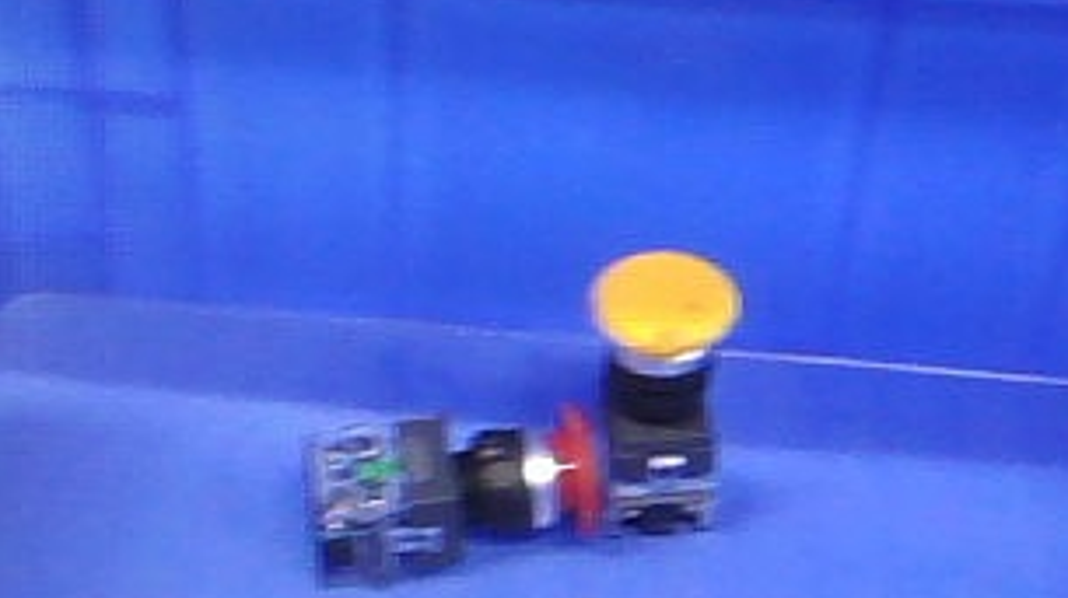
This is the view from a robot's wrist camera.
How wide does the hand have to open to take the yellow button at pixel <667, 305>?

3.7 cm.

